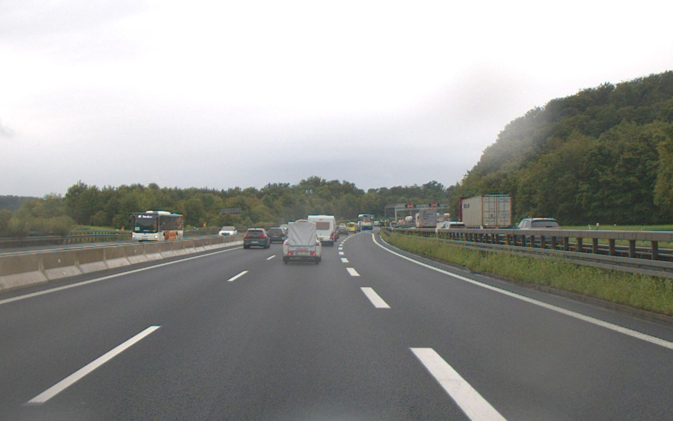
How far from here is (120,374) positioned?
9063 mm

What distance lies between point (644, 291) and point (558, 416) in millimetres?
10697

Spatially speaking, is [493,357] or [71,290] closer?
[493,357]

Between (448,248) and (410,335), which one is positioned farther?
(448,248)

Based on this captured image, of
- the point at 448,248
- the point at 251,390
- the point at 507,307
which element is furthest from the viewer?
the point at 448,248

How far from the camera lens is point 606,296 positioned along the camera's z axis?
62.5 ft

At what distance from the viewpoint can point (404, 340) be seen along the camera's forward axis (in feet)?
40.2

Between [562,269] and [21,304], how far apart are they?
544 inches

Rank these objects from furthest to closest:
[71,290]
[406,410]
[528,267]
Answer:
1. [528,267]
2. [71,290]
3. [406,410]

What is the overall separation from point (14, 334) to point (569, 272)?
14382 millimetres

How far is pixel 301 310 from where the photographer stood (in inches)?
650

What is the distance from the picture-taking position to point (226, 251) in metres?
57.2

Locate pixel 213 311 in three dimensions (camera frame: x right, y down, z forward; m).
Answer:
(-2.30, 1.80, 16.02)

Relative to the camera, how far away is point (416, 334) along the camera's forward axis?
12743mm

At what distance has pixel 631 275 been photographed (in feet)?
63.5

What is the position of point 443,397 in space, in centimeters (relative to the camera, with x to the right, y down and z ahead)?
(100, 165, 800)

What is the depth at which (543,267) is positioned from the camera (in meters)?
24.0

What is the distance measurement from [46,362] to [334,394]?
12.5 feet

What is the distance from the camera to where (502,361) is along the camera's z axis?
1020cm

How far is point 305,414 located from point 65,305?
446 inches

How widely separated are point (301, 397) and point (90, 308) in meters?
9.73

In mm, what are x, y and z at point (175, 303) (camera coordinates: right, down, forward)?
(-3338, 1838, 17762)

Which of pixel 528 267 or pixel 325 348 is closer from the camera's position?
pixel 325 348
